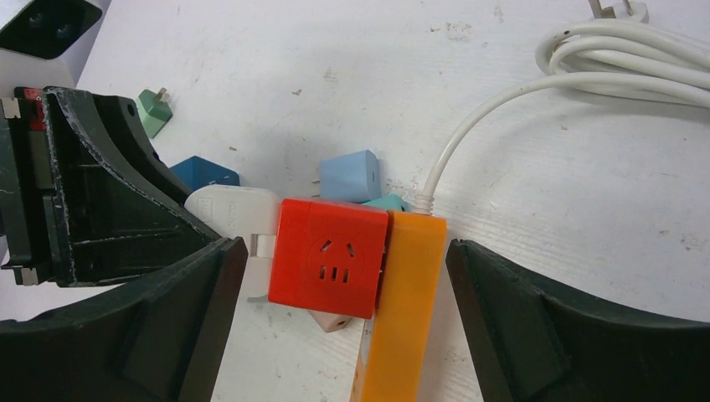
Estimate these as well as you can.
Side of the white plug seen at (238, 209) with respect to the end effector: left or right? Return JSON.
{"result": "left"}

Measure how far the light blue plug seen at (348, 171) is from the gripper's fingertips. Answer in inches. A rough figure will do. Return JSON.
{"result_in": 6}

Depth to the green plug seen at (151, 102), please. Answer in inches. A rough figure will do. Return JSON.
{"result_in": 17}

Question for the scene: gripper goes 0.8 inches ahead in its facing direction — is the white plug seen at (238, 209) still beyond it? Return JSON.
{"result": true}

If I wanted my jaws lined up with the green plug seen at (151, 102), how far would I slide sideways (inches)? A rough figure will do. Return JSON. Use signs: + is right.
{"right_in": -9}

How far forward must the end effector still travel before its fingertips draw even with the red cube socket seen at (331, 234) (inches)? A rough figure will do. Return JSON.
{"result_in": 1}

